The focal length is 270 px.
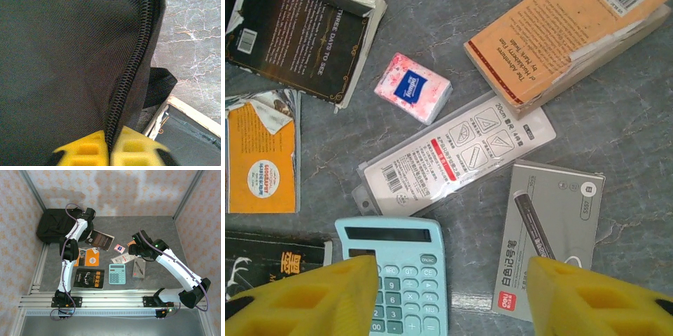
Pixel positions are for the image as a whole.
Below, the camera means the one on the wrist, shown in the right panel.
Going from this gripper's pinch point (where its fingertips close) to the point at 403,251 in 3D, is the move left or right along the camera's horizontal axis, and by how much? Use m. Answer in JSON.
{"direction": "left", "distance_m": 0.052}

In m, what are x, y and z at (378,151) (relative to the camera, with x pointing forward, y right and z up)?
(0.339, -0.091, 0.018)

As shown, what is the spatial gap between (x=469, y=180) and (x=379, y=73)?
0.582 ft

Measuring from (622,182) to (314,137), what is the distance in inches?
14.54

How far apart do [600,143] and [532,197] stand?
99 millimetres

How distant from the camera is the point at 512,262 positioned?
0.262 metres

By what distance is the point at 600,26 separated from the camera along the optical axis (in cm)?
27.1

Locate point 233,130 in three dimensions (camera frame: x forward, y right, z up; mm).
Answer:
(367, -296, 49)

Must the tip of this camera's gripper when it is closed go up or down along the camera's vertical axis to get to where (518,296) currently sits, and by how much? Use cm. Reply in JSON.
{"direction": "down", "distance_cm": 8.8}

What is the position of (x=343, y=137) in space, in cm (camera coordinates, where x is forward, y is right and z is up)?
(34.8, -13.8, 3.6)

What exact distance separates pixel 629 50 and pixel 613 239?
0.201 m

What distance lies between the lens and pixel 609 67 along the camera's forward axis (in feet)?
0.958

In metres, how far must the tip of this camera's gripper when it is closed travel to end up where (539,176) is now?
0.192

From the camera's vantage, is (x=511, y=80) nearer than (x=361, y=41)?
Yes

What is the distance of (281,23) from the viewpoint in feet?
1.185

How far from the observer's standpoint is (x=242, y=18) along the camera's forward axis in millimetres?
373

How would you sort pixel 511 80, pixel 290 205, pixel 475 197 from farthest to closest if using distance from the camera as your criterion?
pixel 290 205 > pixel 475 197 > pixel 511 80

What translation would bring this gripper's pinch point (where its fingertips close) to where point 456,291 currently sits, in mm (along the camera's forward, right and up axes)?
(215, 6, -107)

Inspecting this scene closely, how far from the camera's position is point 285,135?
352 mm

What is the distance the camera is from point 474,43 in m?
0.302

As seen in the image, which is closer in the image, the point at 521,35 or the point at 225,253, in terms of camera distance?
the point at 521,35

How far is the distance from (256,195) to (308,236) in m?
0.090

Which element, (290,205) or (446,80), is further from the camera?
(290,205)

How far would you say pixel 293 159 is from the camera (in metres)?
0.349

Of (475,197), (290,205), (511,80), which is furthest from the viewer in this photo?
(290,205)

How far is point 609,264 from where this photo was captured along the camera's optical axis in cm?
28.0

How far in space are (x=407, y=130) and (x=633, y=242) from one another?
0.274 m
